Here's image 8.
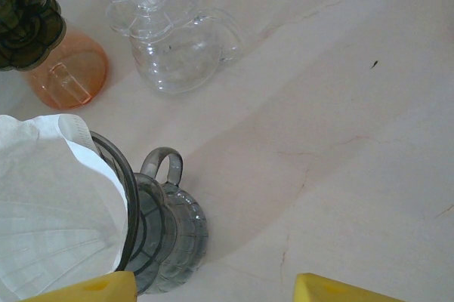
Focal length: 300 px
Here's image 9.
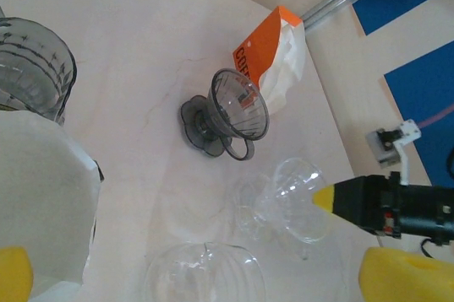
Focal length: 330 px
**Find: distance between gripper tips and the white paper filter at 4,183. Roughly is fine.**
5 inches

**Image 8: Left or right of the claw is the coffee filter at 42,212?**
Left

